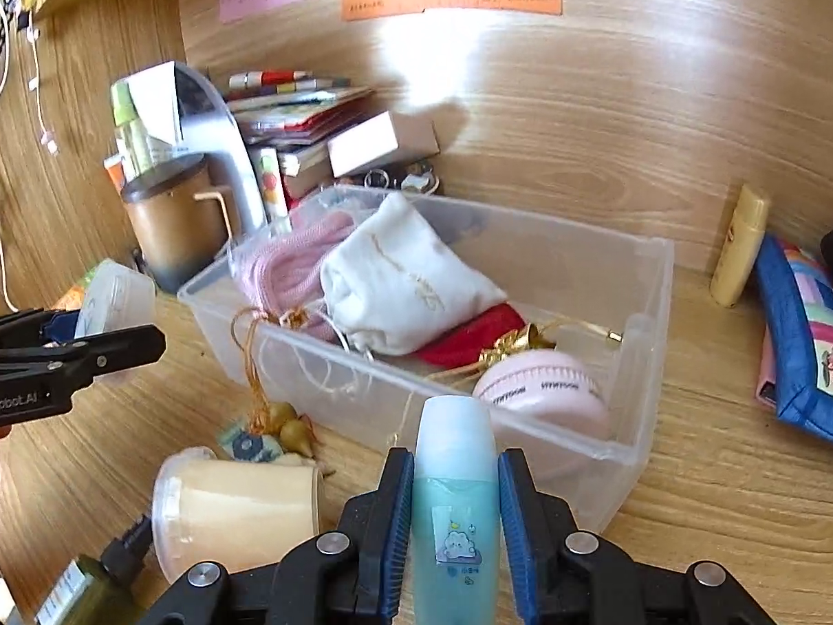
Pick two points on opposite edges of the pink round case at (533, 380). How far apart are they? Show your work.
Physical span: about 5.0 cm
Endpoints: (492, 367), (604, 403)
Apparent span = sqrt((604 - 492)^2 + (403 - 367)^2) = 118 px
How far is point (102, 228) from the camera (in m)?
0.363
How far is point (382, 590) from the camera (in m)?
0.068
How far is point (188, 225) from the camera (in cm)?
31.0
